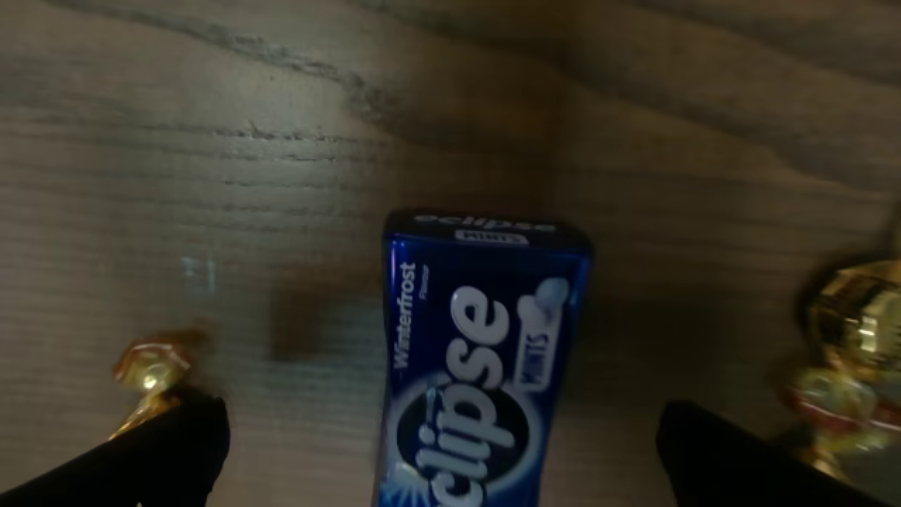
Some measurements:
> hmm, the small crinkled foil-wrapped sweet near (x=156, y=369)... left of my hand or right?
Left
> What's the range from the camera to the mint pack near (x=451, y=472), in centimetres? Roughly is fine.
About 9 cm
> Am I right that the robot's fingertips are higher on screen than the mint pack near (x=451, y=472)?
Yes
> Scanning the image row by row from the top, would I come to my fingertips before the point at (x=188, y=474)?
Yes
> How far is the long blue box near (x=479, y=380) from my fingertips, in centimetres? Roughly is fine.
About 2 cm
